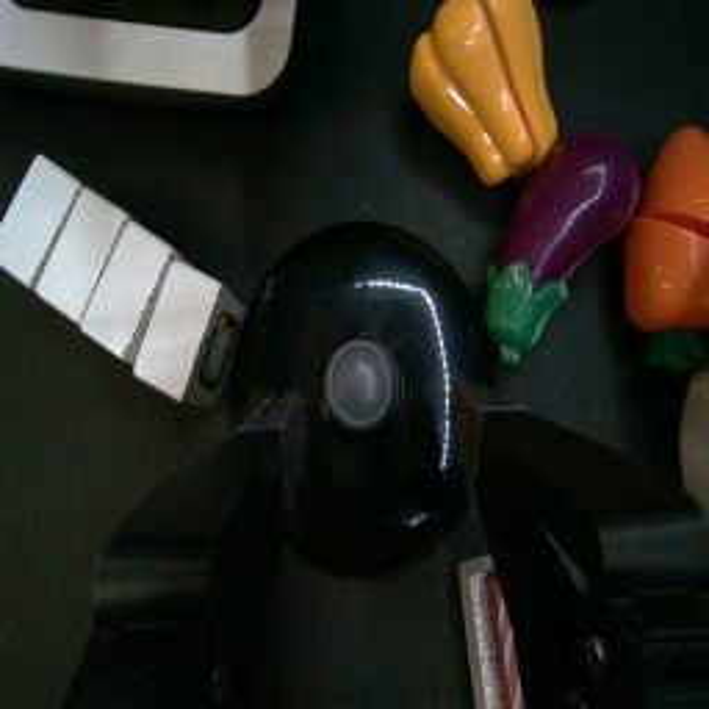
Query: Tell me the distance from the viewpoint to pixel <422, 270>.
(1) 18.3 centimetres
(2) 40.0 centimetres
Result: 1
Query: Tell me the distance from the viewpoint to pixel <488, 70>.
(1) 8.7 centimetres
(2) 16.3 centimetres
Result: 2
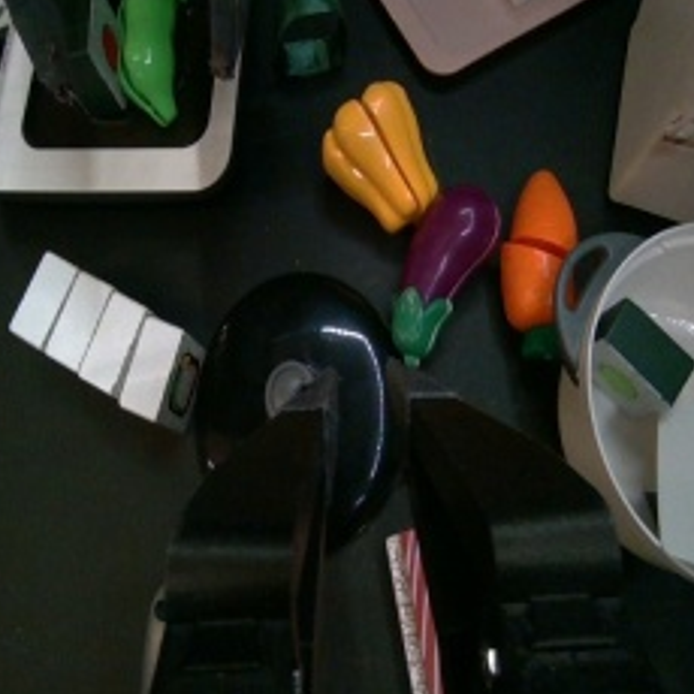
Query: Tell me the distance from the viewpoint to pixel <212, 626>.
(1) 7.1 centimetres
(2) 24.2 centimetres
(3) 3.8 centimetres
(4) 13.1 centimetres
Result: 1
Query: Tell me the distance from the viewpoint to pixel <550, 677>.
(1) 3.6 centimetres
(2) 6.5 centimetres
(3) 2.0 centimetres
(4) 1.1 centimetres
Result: 2
